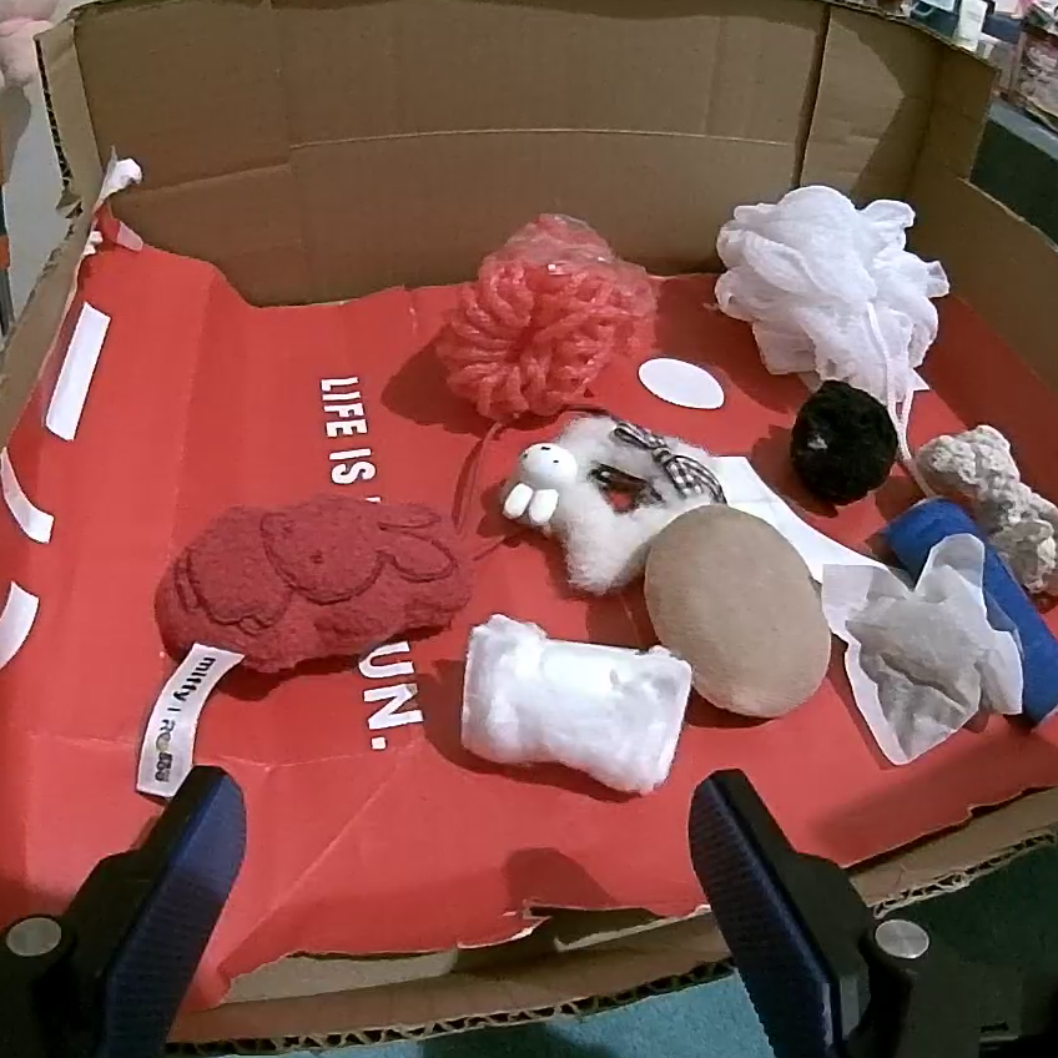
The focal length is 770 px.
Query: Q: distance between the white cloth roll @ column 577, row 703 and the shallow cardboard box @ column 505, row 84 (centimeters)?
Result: 21.9 centimeters
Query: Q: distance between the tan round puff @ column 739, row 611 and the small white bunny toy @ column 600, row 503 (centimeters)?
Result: 4.9 centimeters
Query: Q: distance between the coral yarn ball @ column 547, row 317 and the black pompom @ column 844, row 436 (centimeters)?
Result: 9.5 centimeters
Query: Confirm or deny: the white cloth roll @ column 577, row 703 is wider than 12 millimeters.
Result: Yes
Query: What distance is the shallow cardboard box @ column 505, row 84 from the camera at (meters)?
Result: Looks like 0.235 meters.
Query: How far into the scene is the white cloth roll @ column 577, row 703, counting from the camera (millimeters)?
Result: Roughly 152 millimeters from the viewpoint.
